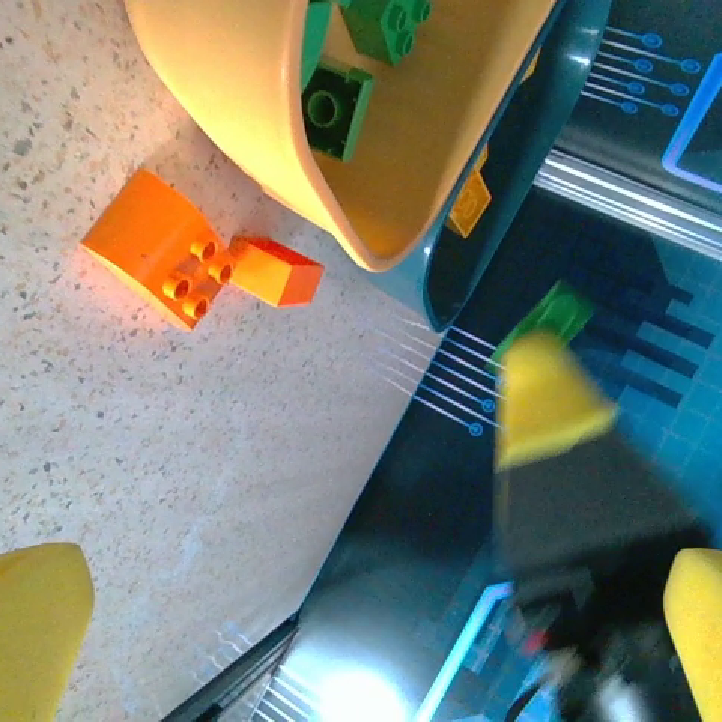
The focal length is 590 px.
fingertip-nearest of the smaller plain brick at (274, 271), the larger studded brick at (167, 263): larger studded brick
